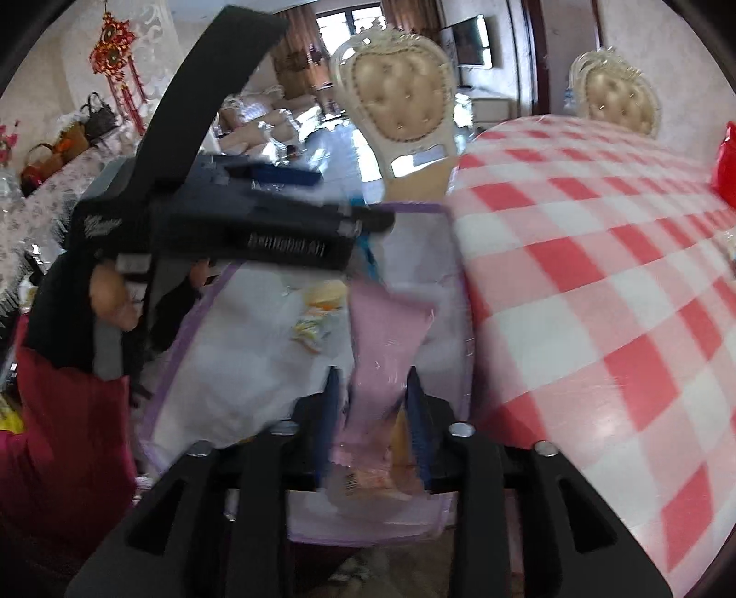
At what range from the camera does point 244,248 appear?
101 millimetres

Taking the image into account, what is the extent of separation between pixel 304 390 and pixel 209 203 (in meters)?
0.23

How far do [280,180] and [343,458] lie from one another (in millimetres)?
190

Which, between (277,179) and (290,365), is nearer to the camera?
(277,179)

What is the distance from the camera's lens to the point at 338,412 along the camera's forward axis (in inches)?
3.88

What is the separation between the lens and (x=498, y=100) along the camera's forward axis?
2.17m

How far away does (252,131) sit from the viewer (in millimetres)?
2074

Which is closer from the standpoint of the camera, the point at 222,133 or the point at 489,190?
the point at 489,190

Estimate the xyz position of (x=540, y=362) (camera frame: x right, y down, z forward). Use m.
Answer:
(0.102, 0.033, 0.144)

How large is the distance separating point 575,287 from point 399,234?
0.22m

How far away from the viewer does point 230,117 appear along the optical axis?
2.56 meters

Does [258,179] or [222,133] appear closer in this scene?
[258,179]

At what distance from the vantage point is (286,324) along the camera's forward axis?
350mm

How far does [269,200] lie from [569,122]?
31.91 inches

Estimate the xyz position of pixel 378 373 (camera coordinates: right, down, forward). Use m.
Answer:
(0.004, 0.026, 0.110)

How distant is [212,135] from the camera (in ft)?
4.12

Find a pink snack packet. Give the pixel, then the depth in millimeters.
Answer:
(387, 330), 114 millimeters

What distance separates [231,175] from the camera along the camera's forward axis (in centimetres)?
15.0
